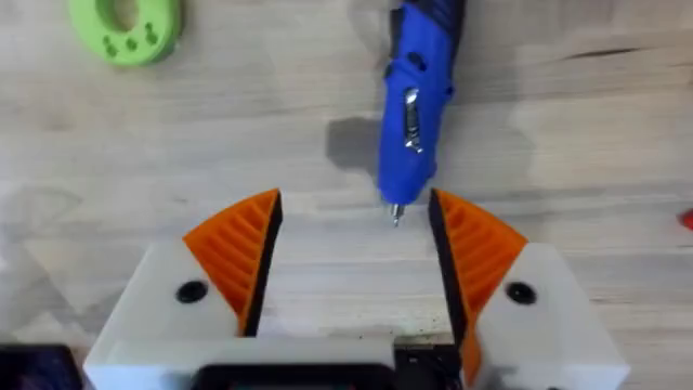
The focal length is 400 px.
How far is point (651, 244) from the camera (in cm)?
35.7
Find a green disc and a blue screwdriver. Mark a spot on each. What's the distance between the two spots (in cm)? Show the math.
Green disc: pixel (131, 48), depth ≈ 33.0 cm
Blue screwdriver: pixel (427, 20), depth ≈ 28.3 cm
Gap across the image ≈ 23.8 cm
Depth gap = 33.0 - 28.3 = 4.7 cm
Distance = √(gap across the image² + depth gap²) = √(23.8² + 4.7²) = 24.3 cm
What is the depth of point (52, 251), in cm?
42.1
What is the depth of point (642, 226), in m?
0.353
